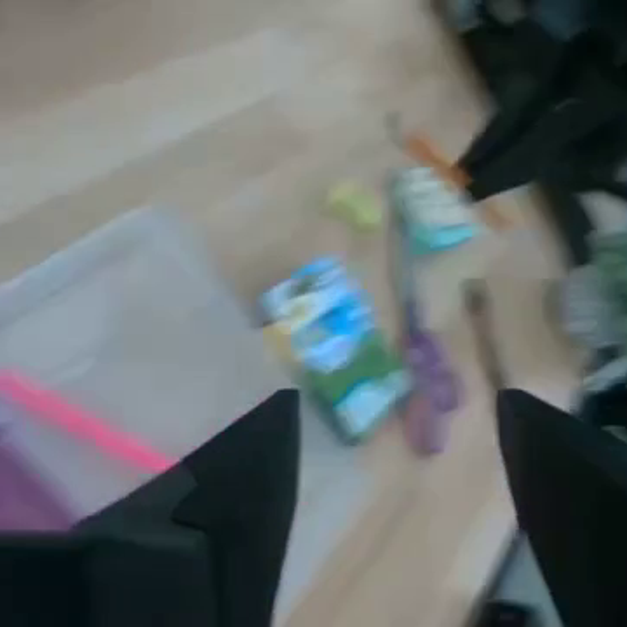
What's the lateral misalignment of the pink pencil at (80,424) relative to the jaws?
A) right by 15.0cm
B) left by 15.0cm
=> B
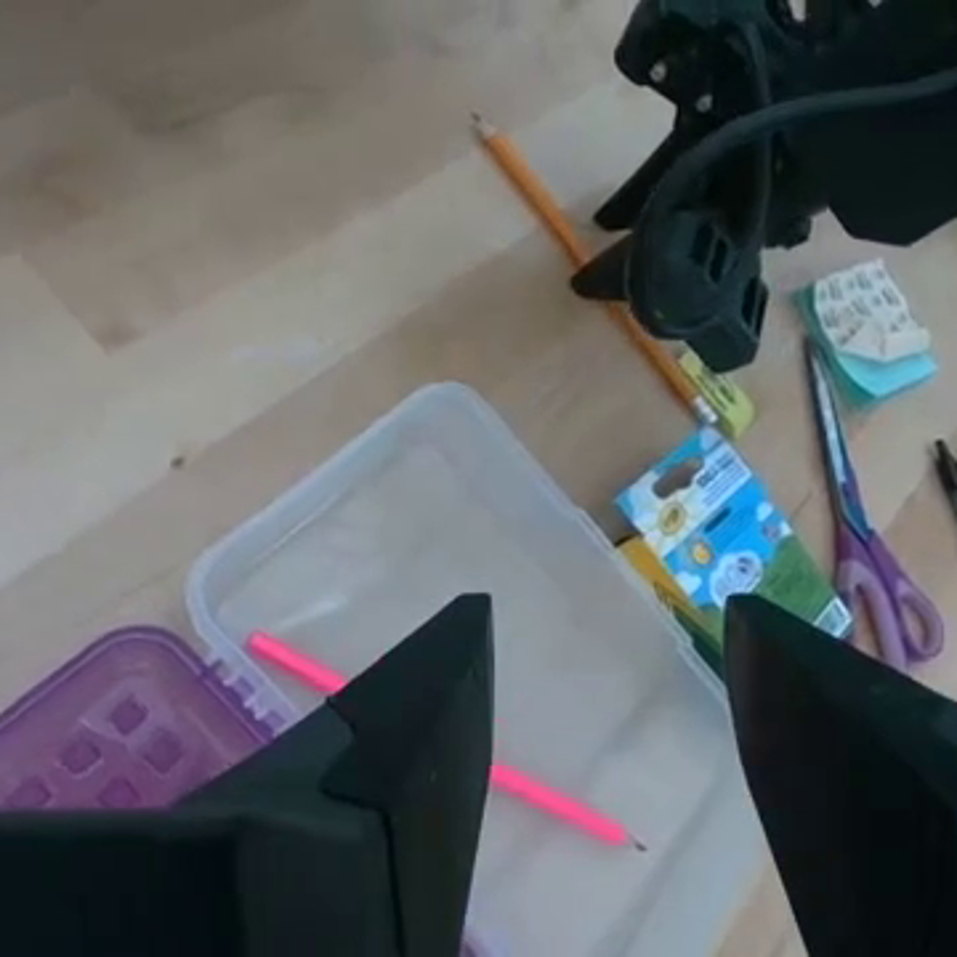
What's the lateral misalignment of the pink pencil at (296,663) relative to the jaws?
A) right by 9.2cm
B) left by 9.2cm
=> B
